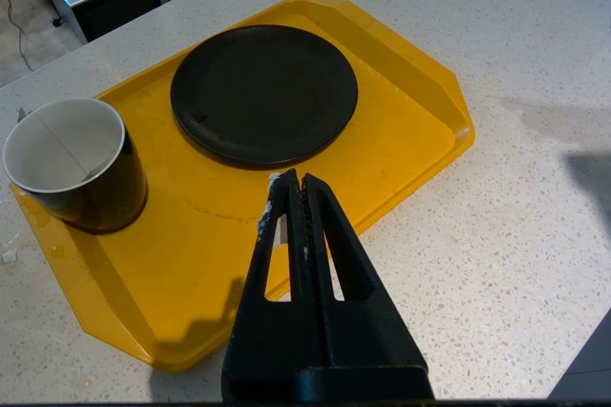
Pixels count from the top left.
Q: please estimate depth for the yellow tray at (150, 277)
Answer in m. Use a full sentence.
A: From where the picture was taken, the yellow tray at (150, 277) is about 0.33 metres away.
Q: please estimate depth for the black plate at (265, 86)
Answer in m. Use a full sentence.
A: From where the picture was taken, the black plate at (265, 86) is about 0.42 metres away.
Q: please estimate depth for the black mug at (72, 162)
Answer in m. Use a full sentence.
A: From where the picture was taken, the black mug at (72, 162) is about 0.34 metres away.
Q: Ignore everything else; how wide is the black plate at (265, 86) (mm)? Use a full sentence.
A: The physical width of the black plate at (265, 86) comes out to 201 millimetres.
